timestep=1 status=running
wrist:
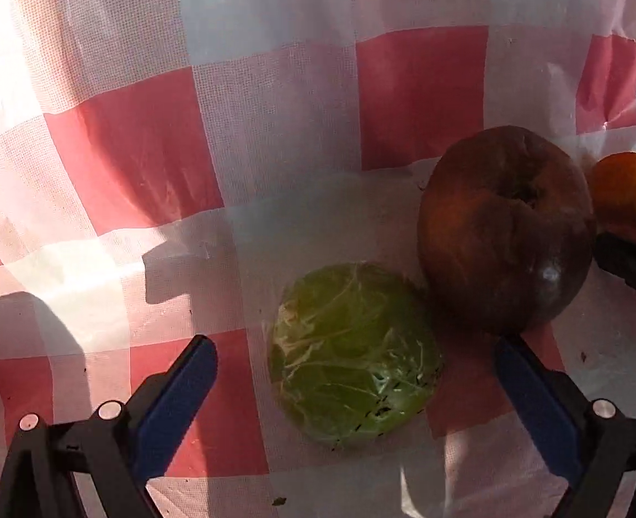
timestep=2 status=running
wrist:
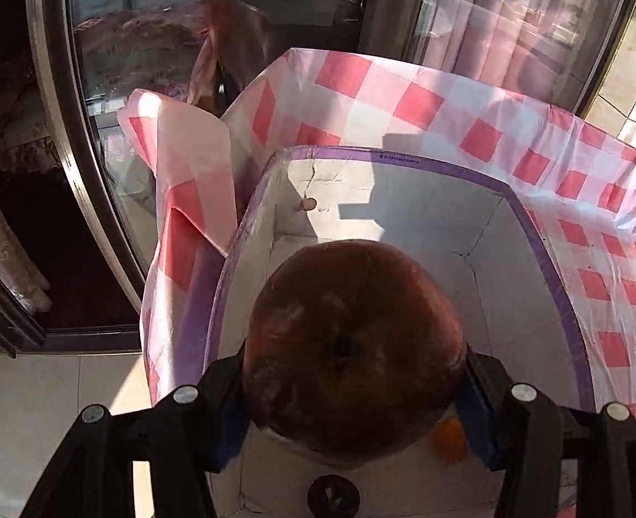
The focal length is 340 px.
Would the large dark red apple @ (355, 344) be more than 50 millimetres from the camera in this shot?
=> yes
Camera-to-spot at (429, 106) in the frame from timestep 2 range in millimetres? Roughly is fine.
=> 410 millimetres
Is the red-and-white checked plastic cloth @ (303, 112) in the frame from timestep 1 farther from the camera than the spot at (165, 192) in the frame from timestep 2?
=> no
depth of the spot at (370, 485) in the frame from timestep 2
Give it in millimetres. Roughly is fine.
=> 233 millimetres
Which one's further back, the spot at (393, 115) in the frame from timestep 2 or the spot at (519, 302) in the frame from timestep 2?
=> the spot at (393, 115) in the frame from timestep 2
